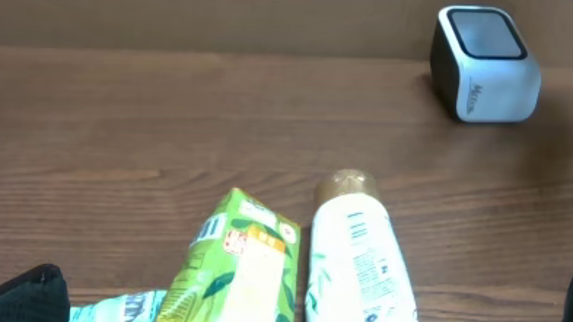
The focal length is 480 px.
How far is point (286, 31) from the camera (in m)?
0.618
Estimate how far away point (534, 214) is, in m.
0.378
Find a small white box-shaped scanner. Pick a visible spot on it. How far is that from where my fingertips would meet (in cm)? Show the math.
Where the fingertips would meet: at (303, 292), depth ≈ 9.5 cm
Small white box-shaped scanner: at (486, 66), depth ≈ 47.7 cm
Ahead = object depth - fingertip depth = 47.7 - 9.5 = 38.2 cm
Right of the fingertips ≈ 18.1 cm
Down from the fingertips ≈ -9.3 cm
Straight-line distance = √(ahead² + right² + down²) = √(38.2² + 18.1² + (-9.3)²) = 43.3 cm
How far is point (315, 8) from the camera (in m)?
0.603
